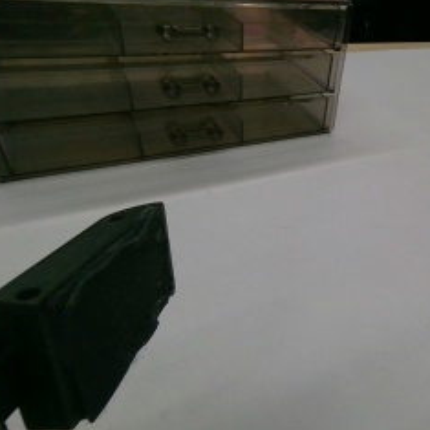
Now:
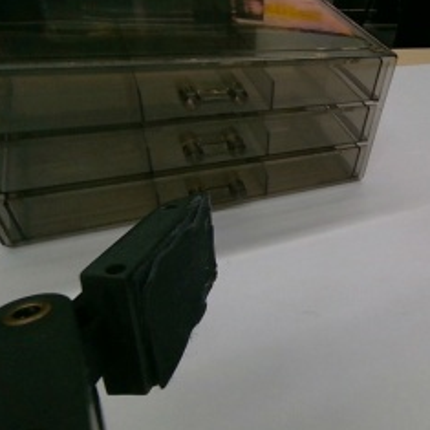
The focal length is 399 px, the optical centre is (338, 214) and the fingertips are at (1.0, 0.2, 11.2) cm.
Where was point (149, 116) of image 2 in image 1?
[128, 47]
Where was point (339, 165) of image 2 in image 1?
[309, 117]
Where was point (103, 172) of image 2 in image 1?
[87, 107]
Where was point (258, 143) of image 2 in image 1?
[232, 87]
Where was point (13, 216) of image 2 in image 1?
[2, 149]
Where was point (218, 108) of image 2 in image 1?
[193, 45]
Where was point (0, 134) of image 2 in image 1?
out of view
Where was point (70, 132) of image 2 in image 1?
[56, 61]
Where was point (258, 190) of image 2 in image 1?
[234, 137]
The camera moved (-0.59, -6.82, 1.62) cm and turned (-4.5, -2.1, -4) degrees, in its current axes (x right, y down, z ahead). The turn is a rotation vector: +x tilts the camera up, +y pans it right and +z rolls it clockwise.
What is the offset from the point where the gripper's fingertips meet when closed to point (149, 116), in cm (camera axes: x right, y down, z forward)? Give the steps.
Same point in image 1: (128, 47)
Lens distortion: small
Corrected for the turn = (128, 47) rotated by (4.5, 2.1, 4) degrees = (152, -2)
Shift in y = -2 - 116 = -118 px
Pixels from centre = -2 - 214 = -216 px
Depth = (focal length · move down - pixels from centre · move ahead) / shift = (399 · (-6.82) - (-216) · 1.62) / (-118) = (-2721.18 - (-349.92)) / (-118) = -2371.26 / (-118) = 20.1 cm
Right of the camera = (x - centre x) · depth / focal length = (149 - 338) · 20.1 / 399 = -9.5 cm
Down from the camera = (y - centre y) · depth / focal length = (116 - 214) · 20.1 / 399 = -4.9 cm
From the fingertips = (right, down, depth) - fingertips = (-9.5, -4.9, 20.1) - (1.0, 0.2, 11.2) = (-10.5, -5.1, 8.9) cm
Between the fingers? no
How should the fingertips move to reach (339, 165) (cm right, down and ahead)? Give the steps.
Same point in image 1: (309, 117)
Lens distortion: small
Corrected for the turn = (309, 117) rotated by (4.5, 2.1, 4) degrees = (331, 82)
Shift in y = 82 - 165 = -83 px
Pixels from centre = 82 - 214 = -132 px
Depth = (focal length · move down - pixels from centre · move ahead) / shift = (399 · (-6.82) - (-132) · 1.62) / (-83) = (-2721.18 - (-213.84)) / (-83) = -2507.34 / (-83) = 30.2 cm
Right of the camera = (x - centre x) · depth / focal length = (339 - 338) · 30.2 / 399 = 0.1 cm
Down from the camera = (y - centre y) · depth / focal length = (165 - 214) · 30.2 / 399 = -3.7 cm
From the fingertips = (right, down, depth) - fingertips = (0.1, -3.7, 30.2) - (1.0, 0.2, 11.2) = (-0.9, -3.9, 19.0) cm
Between the fingers? no
